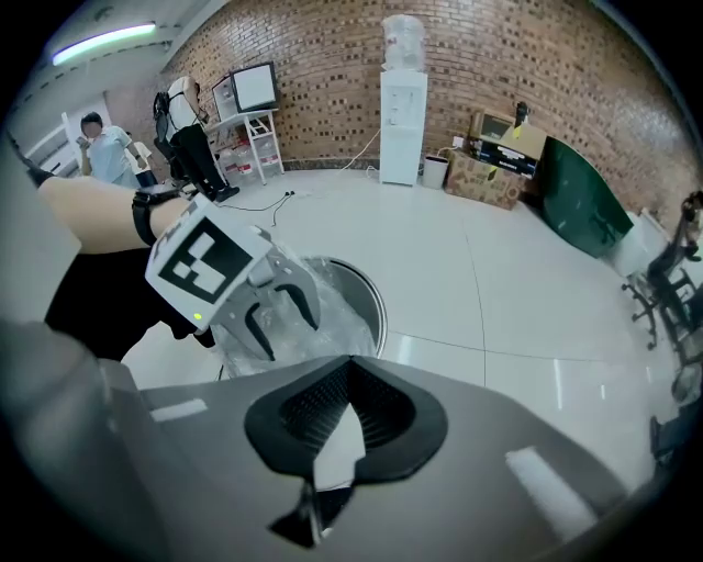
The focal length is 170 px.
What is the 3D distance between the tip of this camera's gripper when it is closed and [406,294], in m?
0.515

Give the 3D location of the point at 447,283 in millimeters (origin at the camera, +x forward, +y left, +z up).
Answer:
(597, -372, -30)

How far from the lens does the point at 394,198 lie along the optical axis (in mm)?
1076

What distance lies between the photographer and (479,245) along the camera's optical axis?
73.1cm

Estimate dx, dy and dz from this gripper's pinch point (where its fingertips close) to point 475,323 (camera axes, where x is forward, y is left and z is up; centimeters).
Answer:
(37.7, -42.8, -10.9)

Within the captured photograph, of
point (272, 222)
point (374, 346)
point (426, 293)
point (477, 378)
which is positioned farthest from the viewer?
point (272, 222)

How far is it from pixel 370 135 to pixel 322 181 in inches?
26.01

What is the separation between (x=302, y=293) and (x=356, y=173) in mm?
1618

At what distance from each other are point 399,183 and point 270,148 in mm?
1473

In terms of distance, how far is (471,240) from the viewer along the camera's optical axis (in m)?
0.753

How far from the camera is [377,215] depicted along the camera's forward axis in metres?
0.928

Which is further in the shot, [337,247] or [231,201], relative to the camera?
[231,201]

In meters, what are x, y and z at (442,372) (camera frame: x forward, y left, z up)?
(0.403, -0.257, -0.278)

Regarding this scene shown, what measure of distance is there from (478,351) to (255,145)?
2333mm

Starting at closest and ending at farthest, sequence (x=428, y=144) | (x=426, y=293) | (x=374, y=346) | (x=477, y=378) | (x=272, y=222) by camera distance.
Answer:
(x=374, y=346) → (x=477, y=378) → (x=426, y=293) → (x=272, y=222) → (x=428, y=144)

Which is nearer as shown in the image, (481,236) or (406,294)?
(406,294)

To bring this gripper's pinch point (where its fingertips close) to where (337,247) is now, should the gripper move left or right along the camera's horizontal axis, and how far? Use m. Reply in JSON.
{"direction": "left", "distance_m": 0.063}

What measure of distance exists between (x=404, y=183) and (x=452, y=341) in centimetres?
121.7

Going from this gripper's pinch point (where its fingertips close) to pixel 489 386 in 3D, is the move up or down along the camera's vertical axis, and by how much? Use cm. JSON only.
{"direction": "down", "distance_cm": 27.4}

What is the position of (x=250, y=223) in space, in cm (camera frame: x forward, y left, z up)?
(99.2, 68.8, 35.8)

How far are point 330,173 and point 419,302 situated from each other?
5.092ft

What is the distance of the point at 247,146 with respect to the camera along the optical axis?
1.326 m

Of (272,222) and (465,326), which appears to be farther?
(272,222)

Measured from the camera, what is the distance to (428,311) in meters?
0.531

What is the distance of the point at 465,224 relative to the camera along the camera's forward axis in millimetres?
850

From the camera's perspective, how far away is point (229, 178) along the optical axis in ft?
5.533

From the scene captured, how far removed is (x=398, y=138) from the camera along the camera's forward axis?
95.6 centimetres
